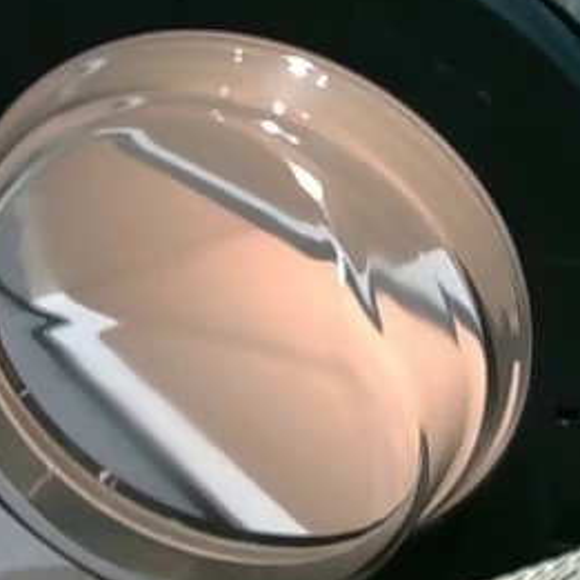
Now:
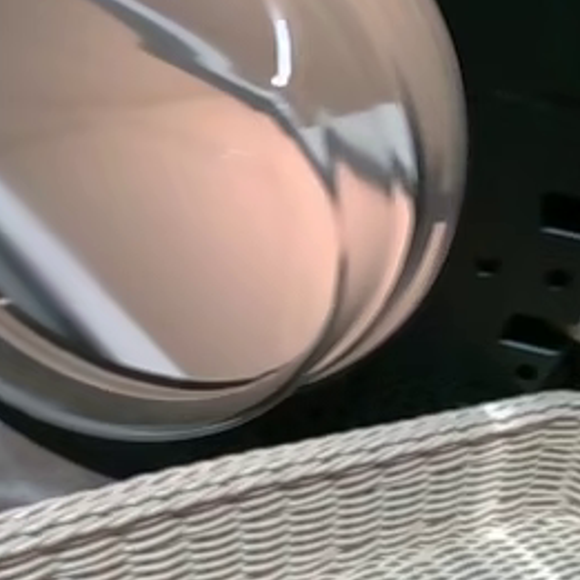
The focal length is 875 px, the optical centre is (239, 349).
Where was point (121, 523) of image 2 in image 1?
out of view
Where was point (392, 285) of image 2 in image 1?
[476, 441]
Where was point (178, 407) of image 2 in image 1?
[280, 575]
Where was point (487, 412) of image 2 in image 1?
out of view
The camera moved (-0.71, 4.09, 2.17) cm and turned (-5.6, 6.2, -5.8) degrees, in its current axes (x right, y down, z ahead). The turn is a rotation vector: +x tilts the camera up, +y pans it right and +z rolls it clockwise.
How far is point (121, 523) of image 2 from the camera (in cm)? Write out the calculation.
Match in image 1: out of view, so can't triangulate
Estimated depth ≈ 30.2 cm
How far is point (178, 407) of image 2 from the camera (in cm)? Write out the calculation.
Match in image 1: (280, 575)
Lens distortion: small
With the camera's turn undone = (280, 575) rotated by (5.6, -6.2, 5.8) degrees = (167, 484)
Parallax in y = 484 - 407 = 77 px
Pixels from centre = 484 - 349 = 135 px
Depth = (focal length × move down - pixels from centre × move ahead) / parallax = (875 × 4.09 - 135 × 2.17) / 77 = (3578.75 - 292.95) / 77 = 3285.8 / 77 = 42.7 cm
